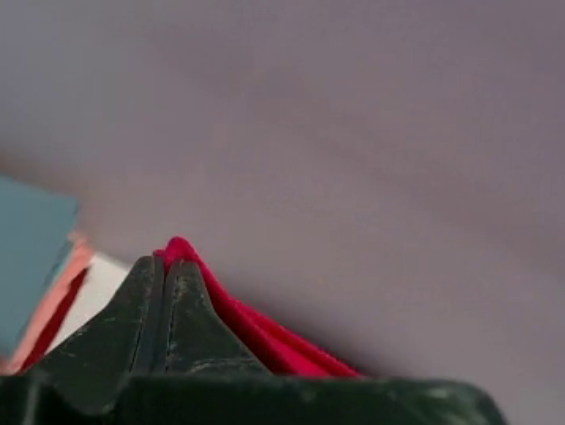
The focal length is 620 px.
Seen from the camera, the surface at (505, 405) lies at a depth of 96 cm.
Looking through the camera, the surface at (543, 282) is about 81 cm away.
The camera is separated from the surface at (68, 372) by 8 cm.
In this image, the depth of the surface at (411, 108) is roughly 69 cm.
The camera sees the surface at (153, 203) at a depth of 82 cm.
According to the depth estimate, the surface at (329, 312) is 91 cm from the camera.
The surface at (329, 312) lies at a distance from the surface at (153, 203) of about 30 cm.
